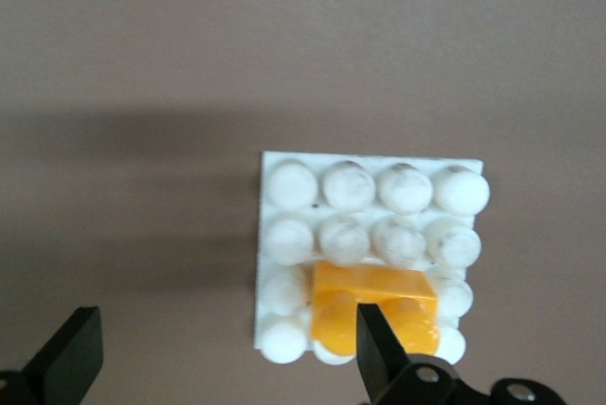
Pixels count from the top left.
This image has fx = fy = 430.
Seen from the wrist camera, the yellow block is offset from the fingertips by 3.4 inches right.
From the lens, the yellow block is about 8.8 inches away.
